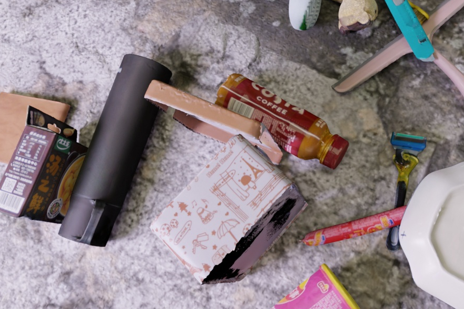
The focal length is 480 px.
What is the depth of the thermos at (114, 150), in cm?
61.8
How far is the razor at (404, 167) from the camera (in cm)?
58.4
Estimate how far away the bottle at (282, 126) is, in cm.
61.1
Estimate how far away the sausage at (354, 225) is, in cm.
57.0
